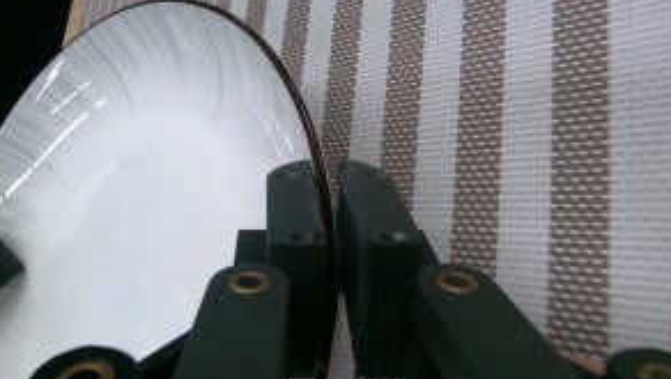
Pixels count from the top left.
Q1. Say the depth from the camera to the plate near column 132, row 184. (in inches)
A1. ~6.8 in

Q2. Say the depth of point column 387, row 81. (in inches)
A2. ~5.9 in

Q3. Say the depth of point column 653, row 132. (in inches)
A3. ~4.3 in

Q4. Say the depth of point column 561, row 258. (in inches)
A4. ~4.5 in

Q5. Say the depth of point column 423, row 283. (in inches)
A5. ~2.8 in

